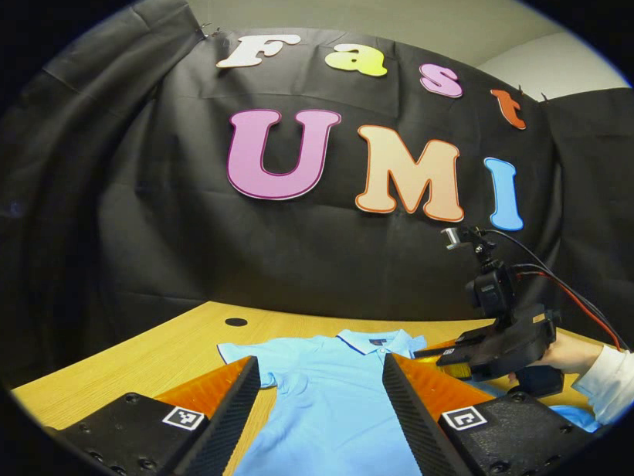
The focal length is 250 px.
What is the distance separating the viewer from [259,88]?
25.15 inches

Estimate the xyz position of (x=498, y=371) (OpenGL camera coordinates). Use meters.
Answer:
(0.169, -0.137, -0.150)

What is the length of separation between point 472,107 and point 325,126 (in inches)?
22.83

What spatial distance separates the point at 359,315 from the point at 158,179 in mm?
740

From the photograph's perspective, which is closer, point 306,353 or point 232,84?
point 306,353

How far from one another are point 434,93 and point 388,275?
2.394ft

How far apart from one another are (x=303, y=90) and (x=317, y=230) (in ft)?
1.652

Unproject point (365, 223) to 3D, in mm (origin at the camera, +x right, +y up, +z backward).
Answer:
(126, 43, -630)

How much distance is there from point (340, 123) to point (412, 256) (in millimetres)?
473

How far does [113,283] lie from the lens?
592 mm

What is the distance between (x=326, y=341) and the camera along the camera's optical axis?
448 mm

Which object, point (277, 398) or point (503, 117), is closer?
point (277, 398)

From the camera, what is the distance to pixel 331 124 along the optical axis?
63.4 cm

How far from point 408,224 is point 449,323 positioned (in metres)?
0.356

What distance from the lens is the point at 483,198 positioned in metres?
0.632

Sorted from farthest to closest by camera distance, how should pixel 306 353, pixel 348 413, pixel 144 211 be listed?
pixel 144 211, pixel 306 353, pixel 348 413

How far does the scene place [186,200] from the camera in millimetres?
617

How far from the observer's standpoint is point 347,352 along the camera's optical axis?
1.318 ft

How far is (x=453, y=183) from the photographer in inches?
25.00

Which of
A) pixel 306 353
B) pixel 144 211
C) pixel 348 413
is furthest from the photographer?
pixel 144 211

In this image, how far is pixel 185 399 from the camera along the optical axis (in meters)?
0.072

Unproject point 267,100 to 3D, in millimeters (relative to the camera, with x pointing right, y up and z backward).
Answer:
(-152, 478, -636)
